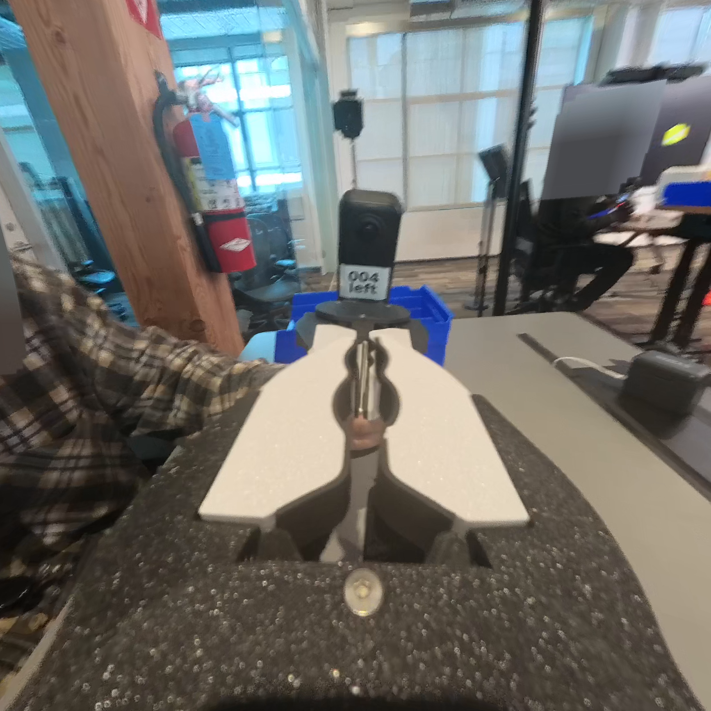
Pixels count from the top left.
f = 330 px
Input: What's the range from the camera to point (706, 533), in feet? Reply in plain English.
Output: Close to 0.9 feet.
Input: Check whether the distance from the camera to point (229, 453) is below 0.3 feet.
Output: Yes.
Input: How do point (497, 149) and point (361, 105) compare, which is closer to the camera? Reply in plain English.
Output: Should be point (497, 149).
